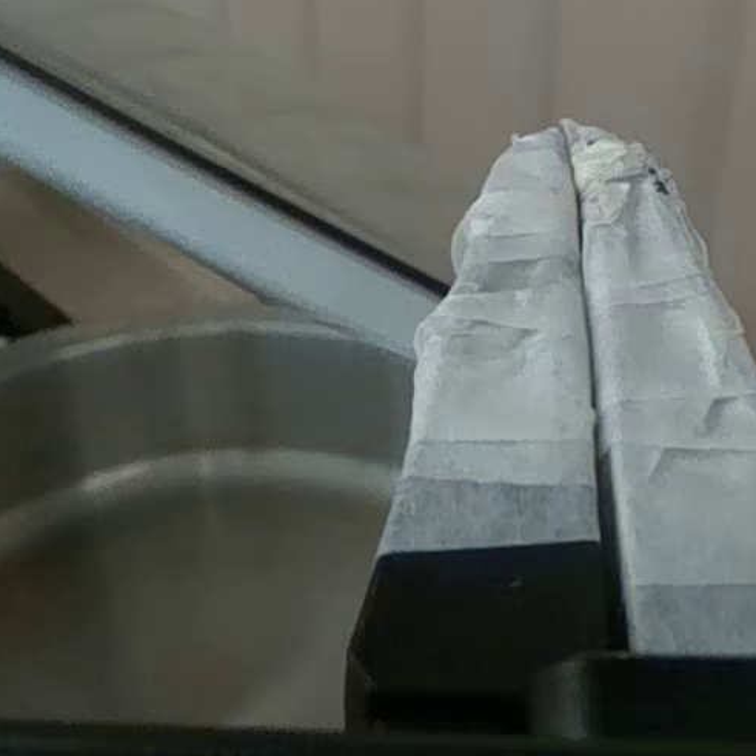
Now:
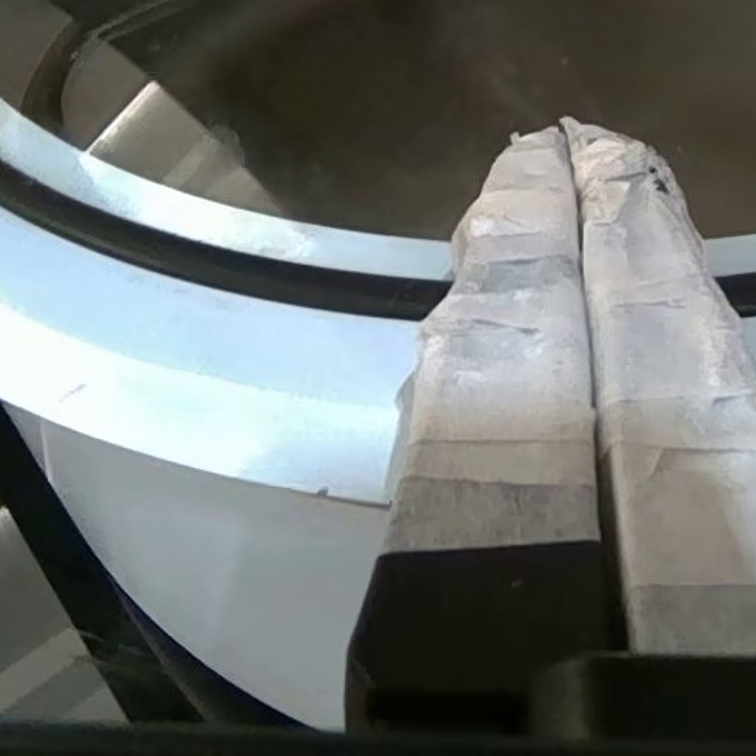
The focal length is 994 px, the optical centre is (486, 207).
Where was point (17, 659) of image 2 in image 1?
out of view
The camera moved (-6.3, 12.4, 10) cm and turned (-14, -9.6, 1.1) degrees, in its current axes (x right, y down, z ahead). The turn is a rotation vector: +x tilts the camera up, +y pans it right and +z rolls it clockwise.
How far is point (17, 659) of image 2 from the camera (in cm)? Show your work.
In image 1: out of view, so can't triangulate
Estimated depth ≈ 21.5 cm
